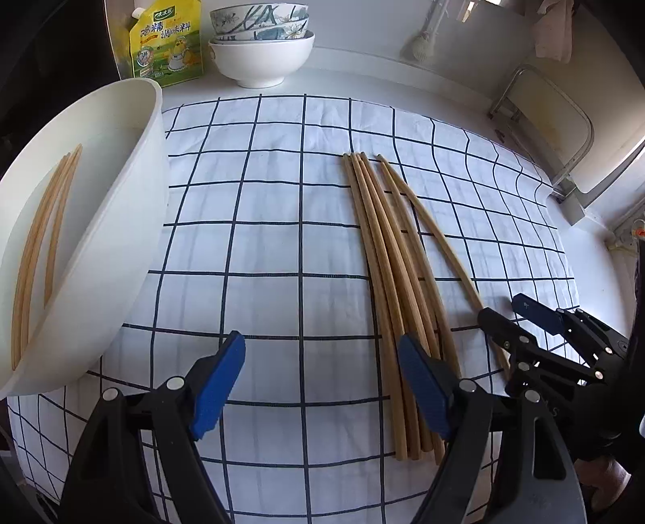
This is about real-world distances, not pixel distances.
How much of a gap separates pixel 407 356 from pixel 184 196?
0.189 meters

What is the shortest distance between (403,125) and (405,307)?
193 mm

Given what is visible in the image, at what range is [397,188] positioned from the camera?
19.4 centimetres

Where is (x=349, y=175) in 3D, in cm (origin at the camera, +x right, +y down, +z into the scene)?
(2.3, -7.8, 19.2)

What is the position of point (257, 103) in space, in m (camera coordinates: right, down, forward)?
(-0.066, -0.171, 0.205)

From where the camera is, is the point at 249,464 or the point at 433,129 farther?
the point at 433,129

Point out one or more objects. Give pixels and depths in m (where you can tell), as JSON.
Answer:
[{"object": "blue-checked white cloth", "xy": [262, 242], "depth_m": 0.159}, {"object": "yellow seasoning pouch", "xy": [167, 44]}, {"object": "white tub", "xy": [89, 225]}]

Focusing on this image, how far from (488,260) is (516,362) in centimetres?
11.1

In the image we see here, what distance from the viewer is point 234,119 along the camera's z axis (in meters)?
0.201

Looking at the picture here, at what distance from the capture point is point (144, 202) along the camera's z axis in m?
0.102

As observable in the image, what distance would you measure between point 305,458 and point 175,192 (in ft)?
0.686

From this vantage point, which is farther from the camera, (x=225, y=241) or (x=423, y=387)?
(x=225, y=241)

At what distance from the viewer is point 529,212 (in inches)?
9.07

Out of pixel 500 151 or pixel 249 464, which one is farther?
pixel 500 151

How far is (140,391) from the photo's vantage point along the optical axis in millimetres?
108

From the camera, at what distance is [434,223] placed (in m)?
0.186

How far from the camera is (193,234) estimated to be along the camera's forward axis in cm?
15.5

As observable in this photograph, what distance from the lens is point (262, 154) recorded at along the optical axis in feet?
0.629
